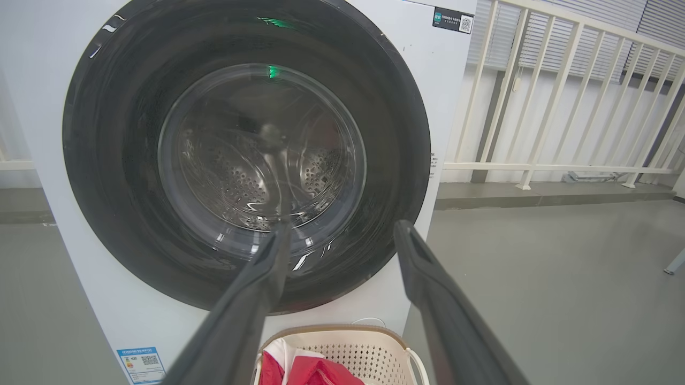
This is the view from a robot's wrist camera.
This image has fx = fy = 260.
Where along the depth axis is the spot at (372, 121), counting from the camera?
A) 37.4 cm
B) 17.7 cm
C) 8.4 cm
A)
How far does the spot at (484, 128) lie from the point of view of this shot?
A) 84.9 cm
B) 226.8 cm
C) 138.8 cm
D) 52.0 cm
C)
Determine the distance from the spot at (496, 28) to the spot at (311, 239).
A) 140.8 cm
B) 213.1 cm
A)
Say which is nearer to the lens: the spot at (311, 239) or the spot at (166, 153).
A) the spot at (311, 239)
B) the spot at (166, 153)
B)
